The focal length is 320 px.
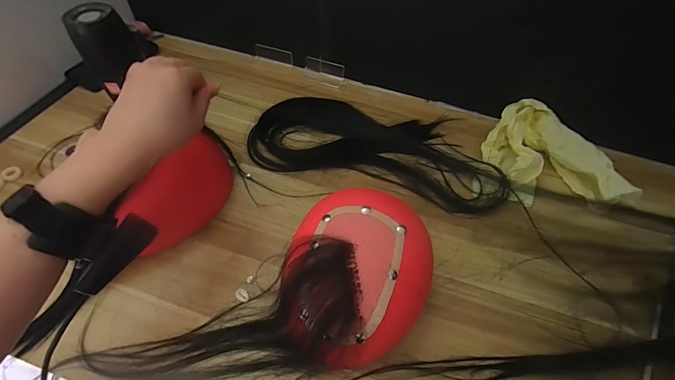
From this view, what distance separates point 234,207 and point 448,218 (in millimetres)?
311

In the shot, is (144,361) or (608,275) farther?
(608,275)

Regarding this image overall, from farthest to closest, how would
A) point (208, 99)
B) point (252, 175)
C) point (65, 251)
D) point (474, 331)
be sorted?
point (252, 175)
point (474, 331)
point (208, 99)
point (65, 251)

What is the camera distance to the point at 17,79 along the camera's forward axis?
52.5cm

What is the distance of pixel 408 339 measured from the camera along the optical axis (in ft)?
1.193

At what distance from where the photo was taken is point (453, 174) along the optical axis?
0.513m

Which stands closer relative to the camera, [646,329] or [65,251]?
[65,251]

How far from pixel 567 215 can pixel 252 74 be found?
1.869ft

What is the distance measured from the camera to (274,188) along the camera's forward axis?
0.480 metres

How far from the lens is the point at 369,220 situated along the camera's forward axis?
31.5 cm

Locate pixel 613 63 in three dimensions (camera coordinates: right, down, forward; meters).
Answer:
(0.773, -0.355, 0.890)

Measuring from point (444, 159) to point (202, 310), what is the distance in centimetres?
42.0

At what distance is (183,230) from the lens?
0.419 metres

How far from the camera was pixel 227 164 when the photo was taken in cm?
46.6

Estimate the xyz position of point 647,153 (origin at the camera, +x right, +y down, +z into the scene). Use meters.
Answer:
(0.728, -0.086, 0.748)

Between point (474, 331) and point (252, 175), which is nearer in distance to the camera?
point (474, 331)

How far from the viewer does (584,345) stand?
368 millimetres

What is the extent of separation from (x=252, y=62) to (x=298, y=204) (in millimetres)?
360

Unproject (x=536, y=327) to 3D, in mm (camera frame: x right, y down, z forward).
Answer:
(239, 165, 382)

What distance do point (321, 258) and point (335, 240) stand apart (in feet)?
0.068

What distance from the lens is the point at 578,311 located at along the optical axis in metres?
0.394

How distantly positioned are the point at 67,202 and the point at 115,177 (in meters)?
0.035

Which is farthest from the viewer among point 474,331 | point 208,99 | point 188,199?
point 188,199
